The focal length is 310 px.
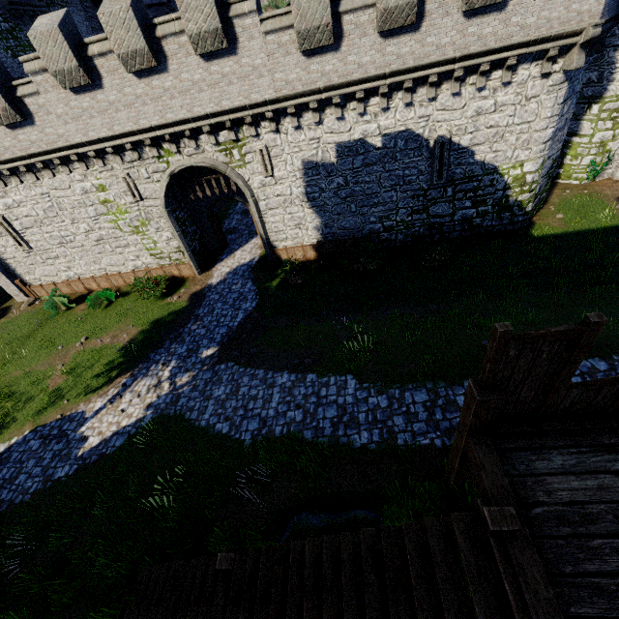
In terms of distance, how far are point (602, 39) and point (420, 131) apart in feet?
25.5

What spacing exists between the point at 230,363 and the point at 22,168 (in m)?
14.7

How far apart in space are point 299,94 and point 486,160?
31.0ft

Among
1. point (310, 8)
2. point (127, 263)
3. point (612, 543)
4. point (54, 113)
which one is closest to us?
point (612, 543)

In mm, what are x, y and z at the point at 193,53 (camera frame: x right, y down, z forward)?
(-4595, -10171, 12305)

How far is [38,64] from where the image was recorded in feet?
41.6

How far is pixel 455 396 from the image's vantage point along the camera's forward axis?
347 inches

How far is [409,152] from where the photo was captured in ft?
49.0

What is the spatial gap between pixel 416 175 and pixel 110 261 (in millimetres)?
18938

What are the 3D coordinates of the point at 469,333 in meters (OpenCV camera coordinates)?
(5.70, 0.84, 11.02)

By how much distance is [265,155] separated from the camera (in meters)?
15.1

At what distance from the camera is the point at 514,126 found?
14.1 metres

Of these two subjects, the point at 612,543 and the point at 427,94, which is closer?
the point at 612,543

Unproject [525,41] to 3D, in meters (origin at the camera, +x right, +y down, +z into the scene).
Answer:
(8.18, -10.16, 11.71)

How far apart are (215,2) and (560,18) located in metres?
12.5

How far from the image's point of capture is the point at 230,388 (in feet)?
40.8

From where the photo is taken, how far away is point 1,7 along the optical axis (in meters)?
22.2

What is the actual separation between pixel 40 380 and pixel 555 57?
27.2m

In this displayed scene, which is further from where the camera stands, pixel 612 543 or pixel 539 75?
pixel 539 75

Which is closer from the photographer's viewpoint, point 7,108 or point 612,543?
point 612,543

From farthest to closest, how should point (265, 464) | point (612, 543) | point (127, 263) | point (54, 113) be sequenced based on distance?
1. point (127, 263)
2. point (54, 113)
3. point (265, 464)
4. point (612, 543)

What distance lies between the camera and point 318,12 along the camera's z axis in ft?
36.2

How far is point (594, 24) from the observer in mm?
11219
